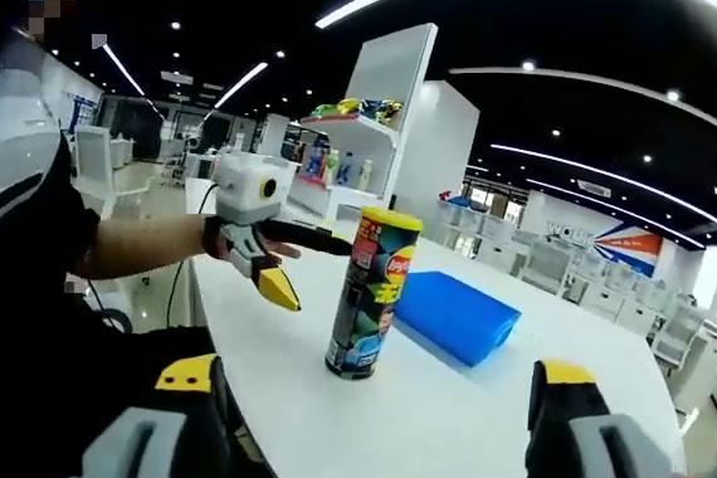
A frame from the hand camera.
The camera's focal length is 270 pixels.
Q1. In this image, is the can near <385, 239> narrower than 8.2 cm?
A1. yes

